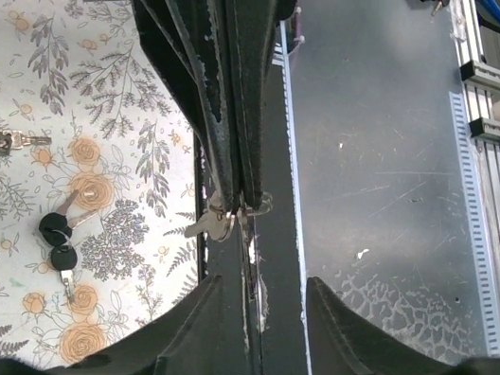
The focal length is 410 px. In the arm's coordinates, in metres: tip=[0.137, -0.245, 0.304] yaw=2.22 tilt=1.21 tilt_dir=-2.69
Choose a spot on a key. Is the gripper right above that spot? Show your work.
Key: pixel (62, 253)
Where the gripper would land: (128, 324)
Offset right in the image ≈ -0.066 m
Offset up in the image ≈ 0.062 m
Image right, in the arm's axes = (cos(yaw), sin(yaw)) = (cos(2.22), sin(2.22)) = (-0.605, 0.797)
Image up, in the arm's axes = (-sin(yaw), cos(yaw)) = (-0.797, -0.605)
Move = offset right × image right + offset up × image up = -0.066 × (-0.605, 0.797) + 0.062 × (-0.797, -0.605) = (-0.009, -0.090) m
New position = tip + move = (0.137, -0.245) + (-0.009, -0.090) = (0.128, -0.335) m
Distance to move = √((-0.009)² + (-0.090)²) = 0.090 m
Lined up (within 0.02 m)? 0.090 ≥ 0.02, so no
